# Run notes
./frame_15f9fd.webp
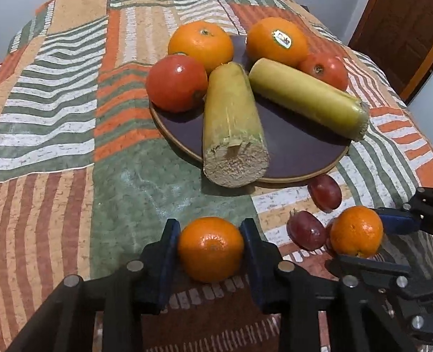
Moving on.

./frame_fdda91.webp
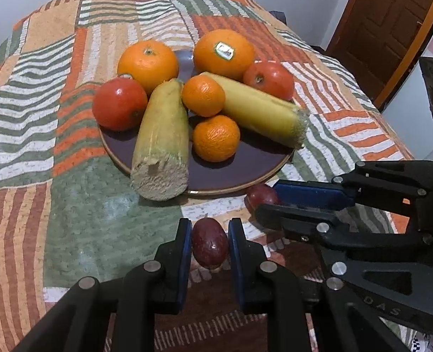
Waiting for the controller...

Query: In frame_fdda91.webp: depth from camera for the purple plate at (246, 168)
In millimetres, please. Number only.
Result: 170
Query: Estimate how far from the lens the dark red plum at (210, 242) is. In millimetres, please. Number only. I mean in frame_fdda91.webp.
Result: 113
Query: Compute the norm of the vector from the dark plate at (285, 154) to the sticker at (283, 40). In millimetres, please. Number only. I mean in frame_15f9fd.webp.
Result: 114
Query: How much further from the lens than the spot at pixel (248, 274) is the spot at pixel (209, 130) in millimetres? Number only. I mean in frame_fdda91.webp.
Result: 81
